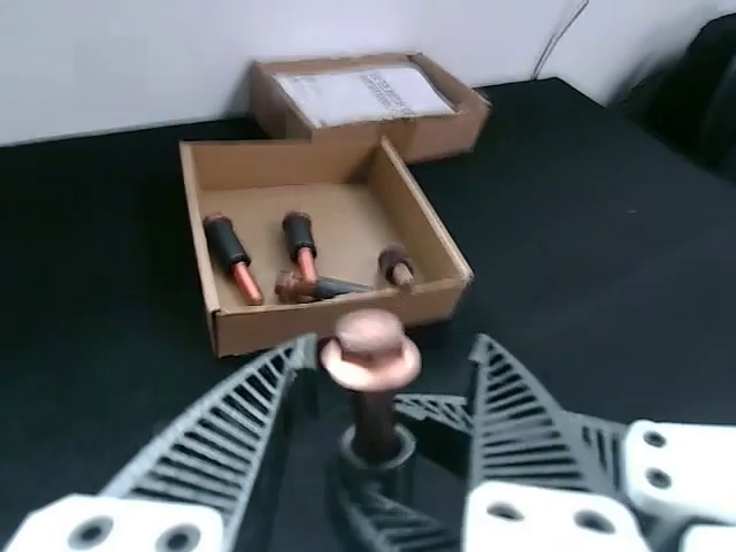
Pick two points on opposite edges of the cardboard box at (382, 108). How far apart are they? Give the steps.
Physical span ≈ 21.8 cm
Endpoints: (251, 108), (489, 108)
Span in the image = 489 − 251 = 238 px
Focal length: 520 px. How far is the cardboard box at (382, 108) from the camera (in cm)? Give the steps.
Distance from the camera = focal length × physical span ÷ span in the image = 520 × 21.8 ÷ 238 = 47.6 cm
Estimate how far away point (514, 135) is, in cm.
51.0
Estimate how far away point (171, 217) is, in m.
0.363
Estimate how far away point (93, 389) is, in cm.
26.4
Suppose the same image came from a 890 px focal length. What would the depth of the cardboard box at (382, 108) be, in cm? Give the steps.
Distance from the camera = focal length × physical span ÷ span in the image = 890 × 21.8 ÷ 238 = 81.5 cm
